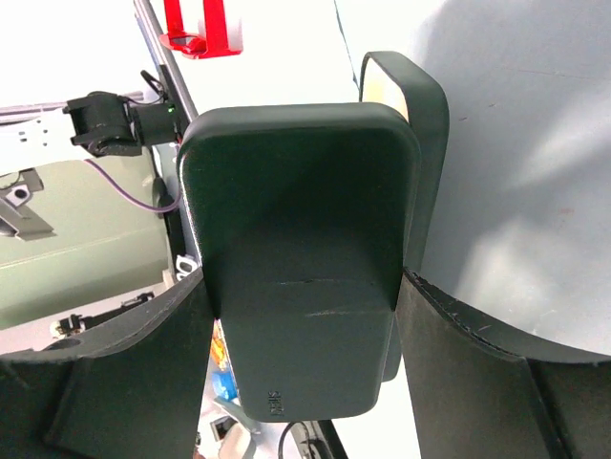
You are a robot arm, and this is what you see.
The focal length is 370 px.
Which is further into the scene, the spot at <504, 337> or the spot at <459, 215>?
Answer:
spot at <459, 215>
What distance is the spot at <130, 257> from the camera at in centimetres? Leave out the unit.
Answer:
189.9
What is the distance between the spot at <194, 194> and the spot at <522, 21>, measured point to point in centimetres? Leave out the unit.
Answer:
12.5
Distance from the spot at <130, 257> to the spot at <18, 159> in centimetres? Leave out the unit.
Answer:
149.2
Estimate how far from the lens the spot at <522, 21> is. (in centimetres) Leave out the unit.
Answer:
12.7
